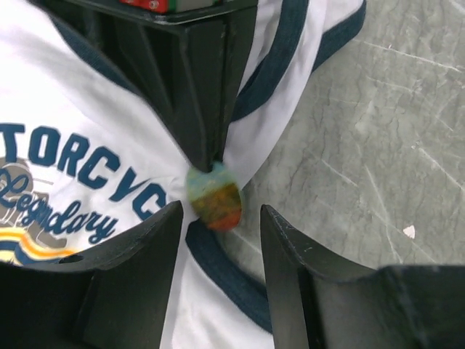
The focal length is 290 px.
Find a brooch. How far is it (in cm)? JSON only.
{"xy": [216, 197], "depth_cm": 16.0}
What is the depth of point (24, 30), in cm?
18.3
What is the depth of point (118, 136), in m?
0.190
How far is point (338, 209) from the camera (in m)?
0.195
